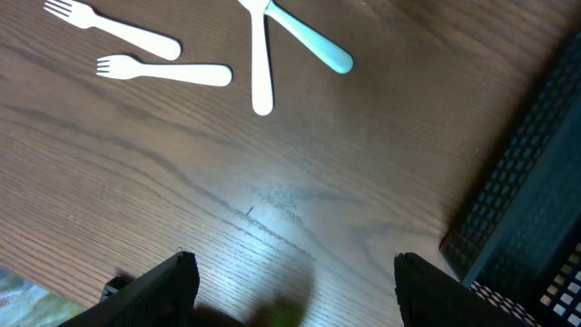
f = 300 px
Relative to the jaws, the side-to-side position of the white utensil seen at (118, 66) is 0.20 m to the left.
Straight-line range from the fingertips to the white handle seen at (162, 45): 0.32 m.
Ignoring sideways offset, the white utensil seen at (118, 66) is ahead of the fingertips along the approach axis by 0.28 m.
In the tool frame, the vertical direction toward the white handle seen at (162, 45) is up.
